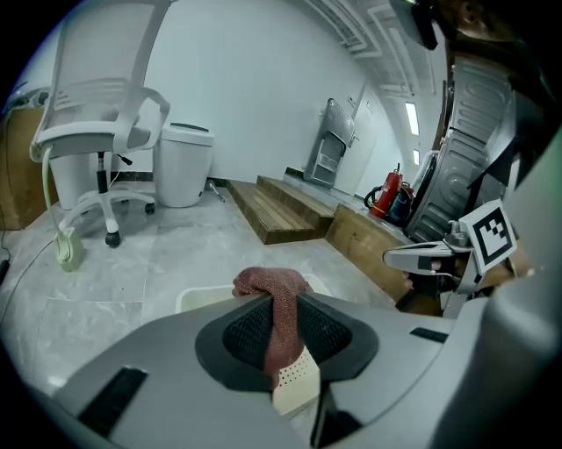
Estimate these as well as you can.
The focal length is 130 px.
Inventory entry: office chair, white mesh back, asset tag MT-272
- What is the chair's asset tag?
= MT-272
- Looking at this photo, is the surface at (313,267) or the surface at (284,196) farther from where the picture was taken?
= surface at (284,196)
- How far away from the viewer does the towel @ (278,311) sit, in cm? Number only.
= 9.7
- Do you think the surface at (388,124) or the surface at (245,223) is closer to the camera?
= surface at (245,223)
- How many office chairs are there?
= There is one office chair.
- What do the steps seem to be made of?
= Wood
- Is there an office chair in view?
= Yes, on the left
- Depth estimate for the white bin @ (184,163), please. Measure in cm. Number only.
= 57.8
